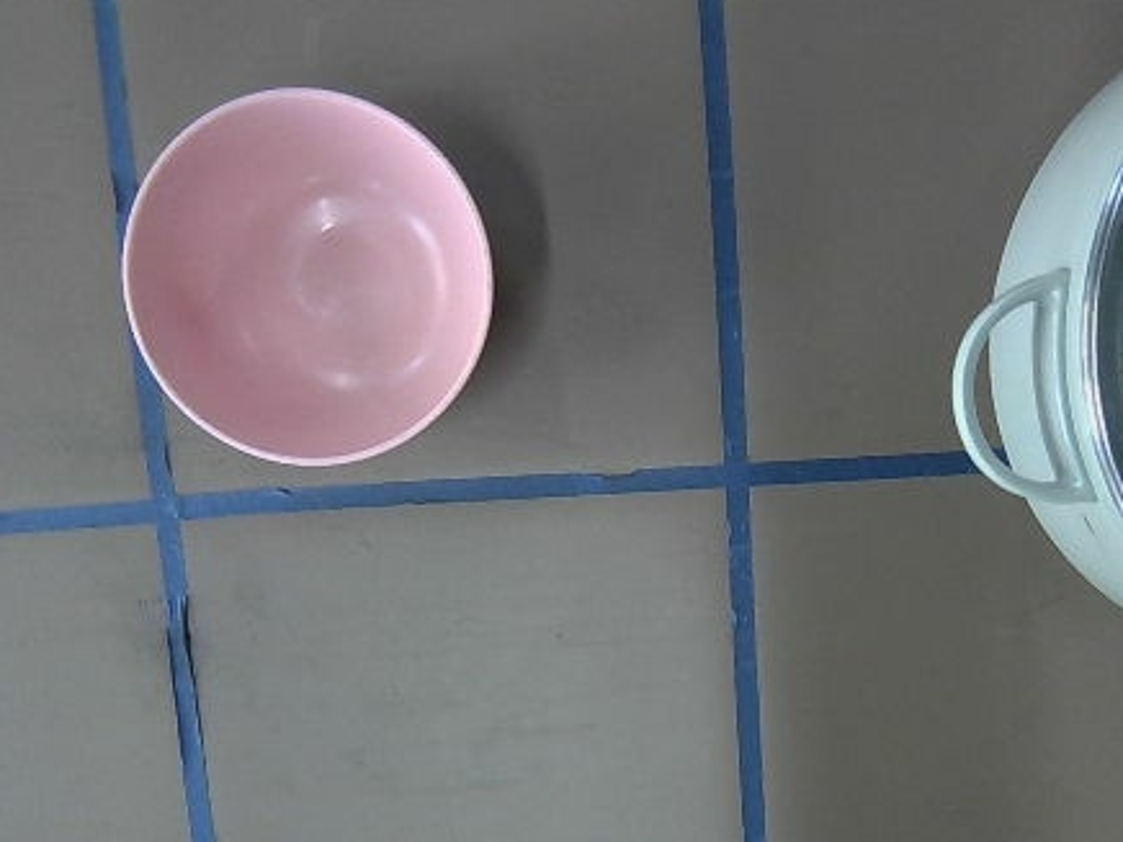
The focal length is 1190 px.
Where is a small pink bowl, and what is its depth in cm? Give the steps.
Position in the image: (305, 238)
Endpoints: (307, 91), (307, 464)
Size in the image = 464 − 91 = 373 px
Actual size ≈ 13.3 cm
Depth = focal length × actual size / size in the image = 1190 × 13.3 / 373 = 42.4 cm
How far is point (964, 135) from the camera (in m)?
0.476
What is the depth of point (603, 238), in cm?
48.2
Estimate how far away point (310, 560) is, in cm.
50.1
